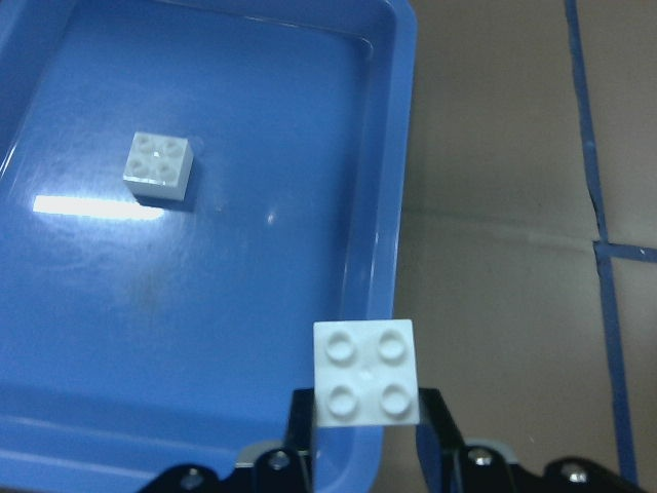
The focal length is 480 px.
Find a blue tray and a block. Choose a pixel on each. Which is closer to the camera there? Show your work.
Blue tray: pixel (156, 318), depth ~ 26.7 cm
Block: pixel (365, 375), depth ~ 14.6 cm
Compare the depths: 14.6 < 26.7
Closer to the camera: block
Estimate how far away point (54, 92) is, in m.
0.313
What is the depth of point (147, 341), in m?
0.263
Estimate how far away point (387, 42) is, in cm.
32.8
